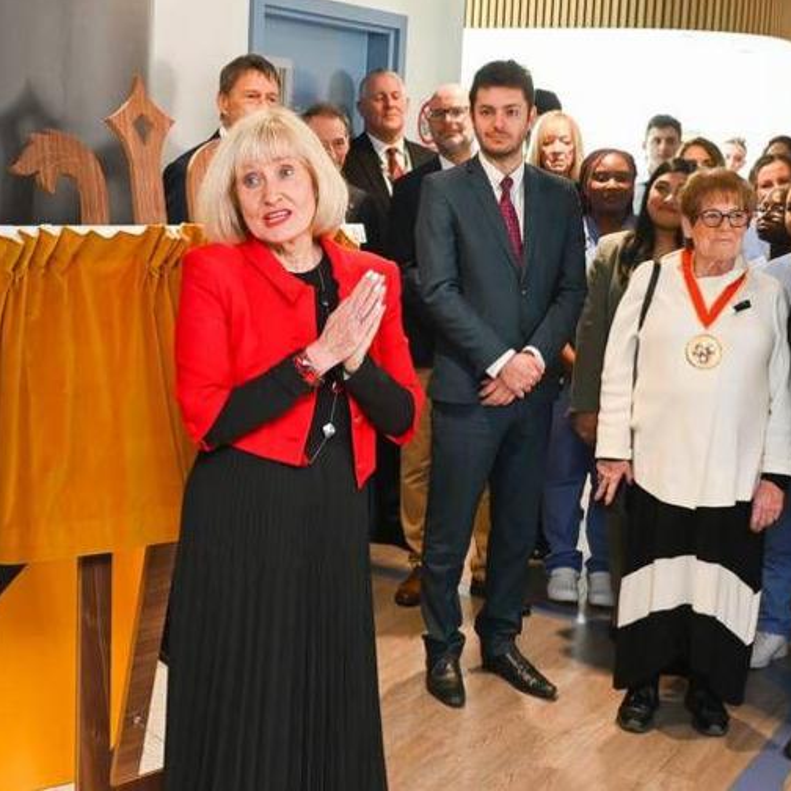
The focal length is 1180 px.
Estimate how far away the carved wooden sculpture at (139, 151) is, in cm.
243.9
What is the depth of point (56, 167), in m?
2.340
